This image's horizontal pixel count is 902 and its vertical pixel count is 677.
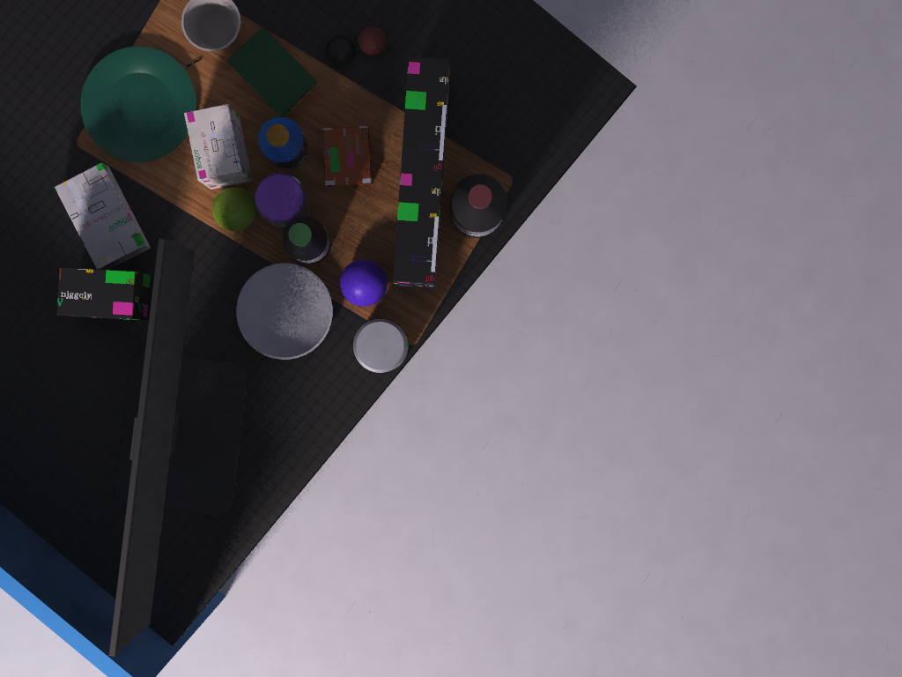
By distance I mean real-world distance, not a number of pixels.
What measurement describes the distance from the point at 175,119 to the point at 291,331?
0.343 m

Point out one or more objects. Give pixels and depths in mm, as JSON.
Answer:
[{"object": "jar", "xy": [281, 199], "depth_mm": 2985}, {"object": "ball", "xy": [372, 40], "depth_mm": 3055}]

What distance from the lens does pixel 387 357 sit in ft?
9.781

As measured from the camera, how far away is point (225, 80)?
309.3cm

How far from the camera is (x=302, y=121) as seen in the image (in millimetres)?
3093

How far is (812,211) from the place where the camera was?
3788 millimetres

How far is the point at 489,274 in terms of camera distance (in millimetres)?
3785

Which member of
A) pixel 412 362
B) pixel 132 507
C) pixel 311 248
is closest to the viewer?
pixel 132 507

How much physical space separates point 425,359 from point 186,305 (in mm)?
912

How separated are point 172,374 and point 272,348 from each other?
0.241m

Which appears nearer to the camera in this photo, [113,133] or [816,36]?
[113,133]

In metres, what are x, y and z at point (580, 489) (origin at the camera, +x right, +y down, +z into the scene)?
(0.225, 0.263, 3.783)

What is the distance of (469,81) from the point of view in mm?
3096

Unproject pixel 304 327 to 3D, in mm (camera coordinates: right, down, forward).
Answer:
(-208, -16, 3087)

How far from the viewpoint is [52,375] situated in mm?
3090

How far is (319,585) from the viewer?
378.0 cm

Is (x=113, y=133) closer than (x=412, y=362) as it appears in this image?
Yes

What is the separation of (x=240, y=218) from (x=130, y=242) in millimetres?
157
